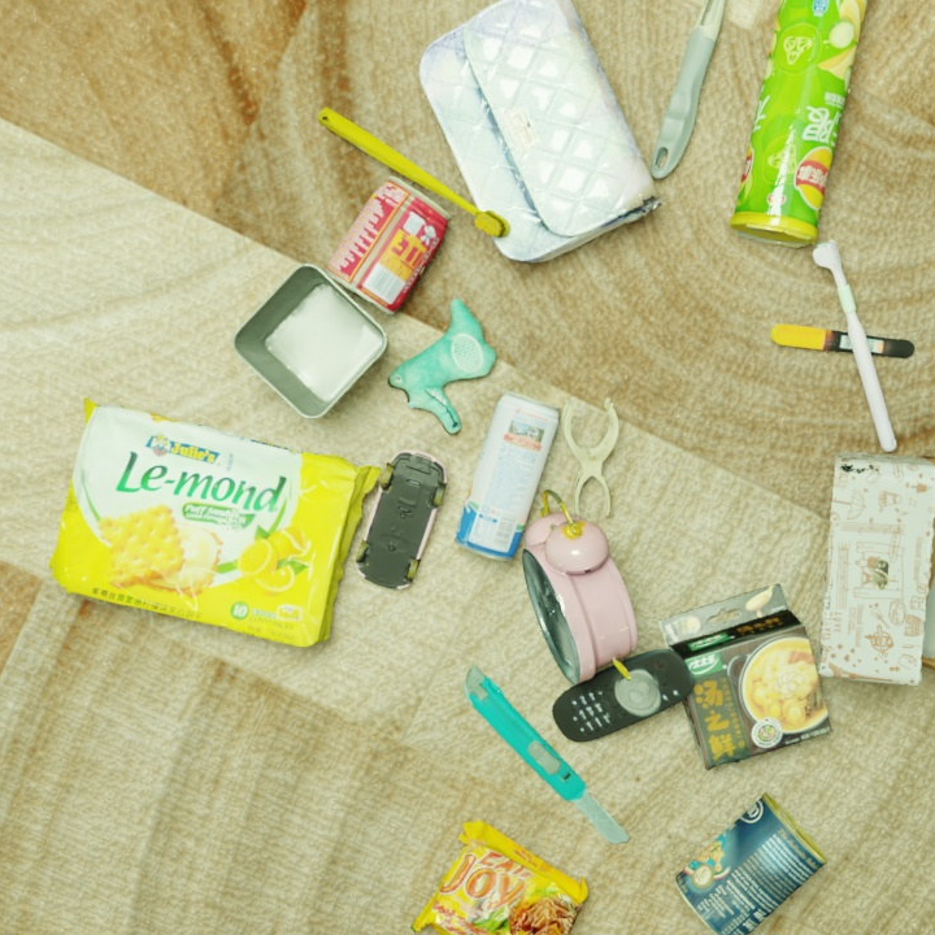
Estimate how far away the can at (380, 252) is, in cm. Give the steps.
Opposite edges: (422, 193), (358, 293)
Actual span across the view ~ 9.5 cm
Span in the image = sqrt((422 - 358)**2 + (293 - 193)**2) = 119 px
Focal length ~ 1190 px
Distance from the camera = focal length * actual span / span in the image = 1190 * 9.5 / 119 = 95.0 cm
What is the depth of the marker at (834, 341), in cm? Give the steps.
Opposite edges: (770, 333), (914, 350)
Actual span across the view ~ 12.2 cm
Span in the image = sqrt((914 - 770)**2 + (350 - 333)**2) = 145 px
Distance from the camera = focal length * actual span / span in the image = 1190 * 12.2 / 145 = 100.1 cm
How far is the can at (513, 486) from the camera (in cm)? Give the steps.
Opposite edges: (532, 400), (482, 554)
Actual span across the view ~ 13.4 cm
Span in the image = sqrt((532 - 482)**2 + (554 - 400)**2) = 162 px
Distance from the camera = focal length * actual span / span in the image = 1190 * 13.4 / 162 = 98.4 cm
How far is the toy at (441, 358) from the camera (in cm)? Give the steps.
Opposite edges: (480, 323), (410, 407)
Actual span across the view ~ 9.1 cm
Span in the image = sqrt((480 - 410)**2 + (407 - 323)**2) = 109 px
Distance from the camera = focal length * actual span / span in the image = 1190 * 9.1 / 109 = 99.3 cm
